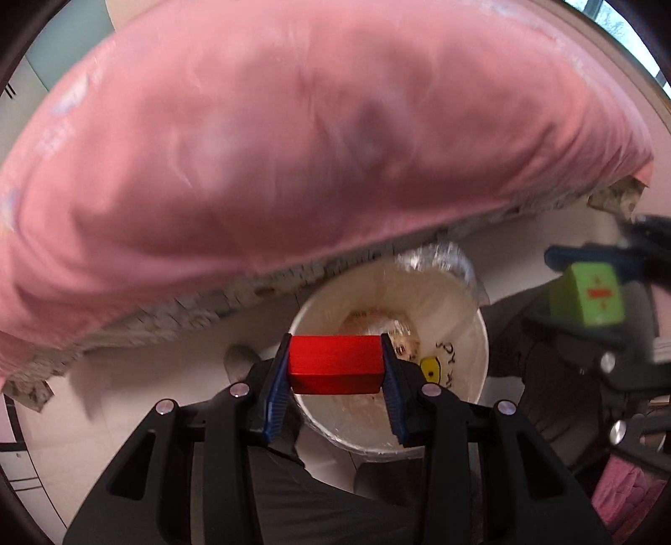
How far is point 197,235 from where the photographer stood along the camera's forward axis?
137mm

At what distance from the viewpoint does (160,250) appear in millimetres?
133

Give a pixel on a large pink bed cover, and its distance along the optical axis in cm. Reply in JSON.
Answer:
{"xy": [293, 146], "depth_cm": 11.8}

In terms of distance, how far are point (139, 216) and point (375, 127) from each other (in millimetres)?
141

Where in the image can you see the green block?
(591, 295)

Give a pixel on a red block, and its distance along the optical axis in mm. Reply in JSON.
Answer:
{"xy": [335, 364], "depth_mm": 99}

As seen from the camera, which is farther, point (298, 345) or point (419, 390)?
point (298, 345)

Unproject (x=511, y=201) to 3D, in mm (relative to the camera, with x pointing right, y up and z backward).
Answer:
(179, 80, -214)

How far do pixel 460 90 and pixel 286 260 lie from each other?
0.570 feet

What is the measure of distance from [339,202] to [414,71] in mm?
97

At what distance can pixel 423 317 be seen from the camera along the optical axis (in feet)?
1.443

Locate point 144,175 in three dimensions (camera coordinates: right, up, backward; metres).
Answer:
(-0.102, 0.054, -0.098)

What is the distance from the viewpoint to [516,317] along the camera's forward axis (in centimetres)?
32.5

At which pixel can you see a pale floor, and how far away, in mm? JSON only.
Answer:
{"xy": [138, 377], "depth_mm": 531}

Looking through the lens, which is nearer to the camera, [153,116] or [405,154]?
[153,116]

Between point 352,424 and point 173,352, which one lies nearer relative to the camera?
point 352,424

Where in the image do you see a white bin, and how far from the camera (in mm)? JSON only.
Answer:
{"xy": [457, 302], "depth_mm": 321}

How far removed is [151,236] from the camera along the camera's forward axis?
122 mm

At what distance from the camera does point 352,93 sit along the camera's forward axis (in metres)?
0.107

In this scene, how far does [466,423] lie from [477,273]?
2.069ft

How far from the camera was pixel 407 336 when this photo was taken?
536 millimetres

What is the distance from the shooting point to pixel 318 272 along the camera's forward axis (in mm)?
287
